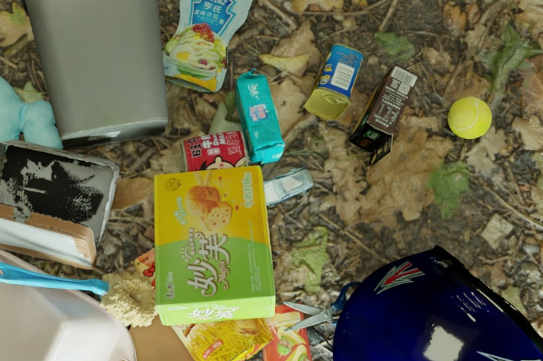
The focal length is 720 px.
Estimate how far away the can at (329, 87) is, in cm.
110.0
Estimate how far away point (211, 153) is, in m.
1.04
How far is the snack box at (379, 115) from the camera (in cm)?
108.6
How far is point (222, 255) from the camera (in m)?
0.97
